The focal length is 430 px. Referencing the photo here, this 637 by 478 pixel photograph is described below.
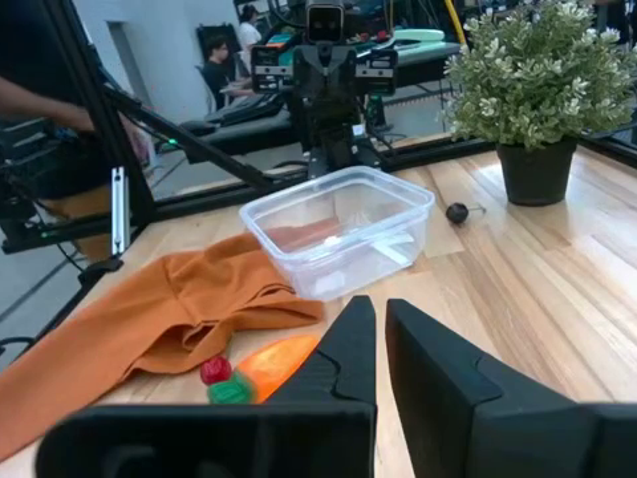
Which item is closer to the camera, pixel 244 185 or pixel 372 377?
pixel 372 377

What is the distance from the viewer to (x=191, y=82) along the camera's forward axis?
4136 millimetres

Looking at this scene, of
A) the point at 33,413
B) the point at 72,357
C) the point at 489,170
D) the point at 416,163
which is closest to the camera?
the point at 33,413

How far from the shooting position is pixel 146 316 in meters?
0.45

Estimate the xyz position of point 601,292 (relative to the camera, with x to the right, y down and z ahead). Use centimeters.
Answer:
(23.1, 4.4, 34.4)

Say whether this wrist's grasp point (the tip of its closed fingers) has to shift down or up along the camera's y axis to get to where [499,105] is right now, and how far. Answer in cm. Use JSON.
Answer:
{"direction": "up", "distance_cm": 15.3}

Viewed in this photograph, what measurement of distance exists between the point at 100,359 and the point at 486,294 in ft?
1.17

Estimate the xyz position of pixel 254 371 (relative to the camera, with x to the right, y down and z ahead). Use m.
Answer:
(-0.045, 0.092, 0.302)

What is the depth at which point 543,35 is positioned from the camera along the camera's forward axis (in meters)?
0.41

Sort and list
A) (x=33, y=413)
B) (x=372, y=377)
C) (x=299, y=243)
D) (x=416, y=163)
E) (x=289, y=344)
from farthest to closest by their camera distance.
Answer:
(x=416, y=163)
(x=299, y=243)
(x=33, y=413)
(x=289, y=344)
(x=372, y=377)

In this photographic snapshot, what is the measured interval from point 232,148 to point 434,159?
532 mm

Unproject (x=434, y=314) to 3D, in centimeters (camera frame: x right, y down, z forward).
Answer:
(9.9, 6.4, 36.6)

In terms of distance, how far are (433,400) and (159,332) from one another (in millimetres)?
369

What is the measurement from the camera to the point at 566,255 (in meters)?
0.40

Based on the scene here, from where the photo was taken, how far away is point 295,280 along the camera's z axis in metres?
0.38

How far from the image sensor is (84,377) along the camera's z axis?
1.264 ft

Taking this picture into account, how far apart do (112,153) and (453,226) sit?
546 millimetres

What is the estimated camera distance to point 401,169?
0.73m

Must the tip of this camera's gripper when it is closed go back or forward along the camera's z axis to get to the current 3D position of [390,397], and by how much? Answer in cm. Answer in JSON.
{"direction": "forward", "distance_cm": 18.7}

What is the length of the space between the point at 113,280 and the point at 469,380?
23.21 inches

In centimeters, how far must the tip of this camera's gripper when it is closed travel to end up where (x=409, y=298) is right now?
29.8

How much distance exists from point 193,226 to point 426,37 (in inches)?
28.00

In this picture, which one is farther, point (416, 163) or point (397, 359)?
point (416, 163)

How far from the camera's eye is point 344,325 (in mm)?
87

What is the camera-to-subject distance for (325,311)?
0.40 metres

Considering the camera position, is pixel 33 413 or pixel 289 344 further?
pixel 33 413

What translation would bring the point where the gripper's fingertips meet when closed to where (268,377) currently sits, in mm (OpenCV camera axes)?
(-47, 76, 190)
